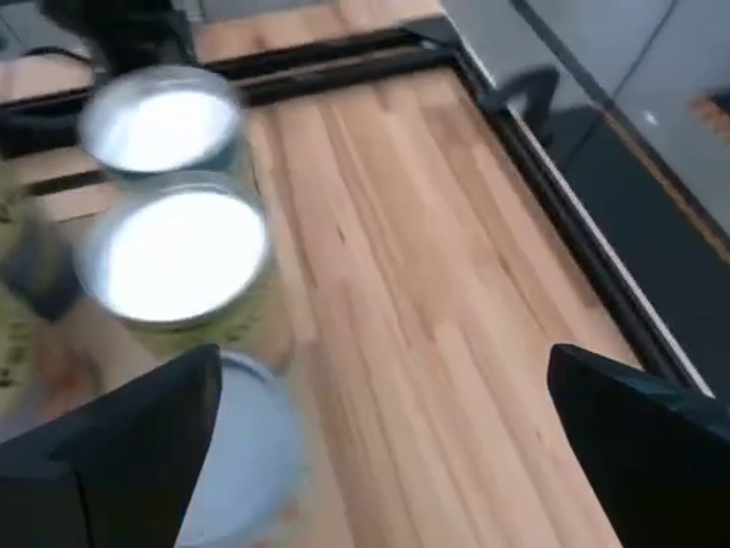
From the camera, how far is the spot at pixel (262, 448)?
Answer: 7.3 inches
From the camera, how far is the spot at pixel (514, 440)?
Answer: 15.1 inches
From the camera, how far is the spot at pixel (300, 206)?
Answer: 19.8 inches
